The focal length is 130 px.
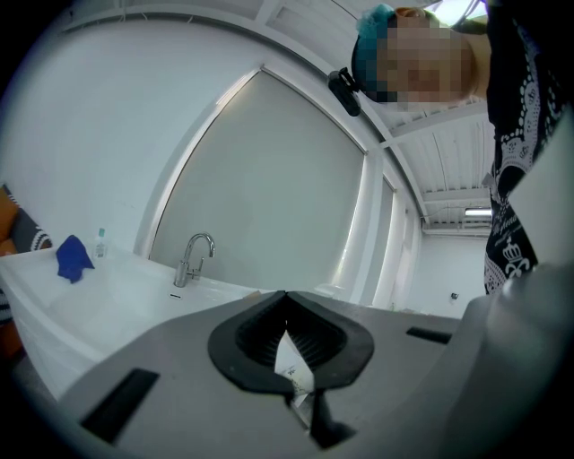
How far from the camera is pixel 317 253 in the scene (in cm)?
115.6

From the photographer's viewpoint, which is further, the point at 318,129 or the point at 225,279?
the point at 318,129

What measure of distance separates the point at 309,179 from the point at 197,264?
1.035 metres

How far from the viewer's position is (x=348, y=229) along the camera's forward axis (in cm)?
138.3

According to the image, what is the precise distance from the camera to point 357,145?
5.033ft

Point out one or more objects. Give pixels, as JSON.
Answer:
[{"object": "small white slip", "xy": [290, 359]}]

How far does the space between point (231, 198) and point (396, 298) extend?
325.8cm

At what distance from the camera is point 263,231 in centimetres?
90.3

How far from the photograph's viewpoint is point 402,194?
2071mm

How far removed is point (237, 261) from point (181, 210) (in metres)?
0.452

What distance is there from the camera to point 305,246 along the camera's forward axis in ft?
3.563

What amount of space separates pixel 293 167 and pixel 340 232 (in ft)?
2.569

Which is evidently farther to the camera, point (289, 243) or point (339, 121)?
point (339, 121)

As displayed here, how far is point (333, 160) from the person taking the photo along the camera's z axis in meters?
1.267

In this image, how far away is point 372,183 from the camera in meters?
1.426

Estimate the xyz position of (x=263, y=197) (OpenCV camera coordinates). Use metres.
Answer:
(-0.149, -0.198, 0.902)

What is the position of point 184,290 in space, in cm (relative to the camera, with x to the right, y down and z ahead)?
(-42.0, 26.9, 45.6)

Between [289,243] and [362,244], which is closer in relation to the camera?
[289,243]
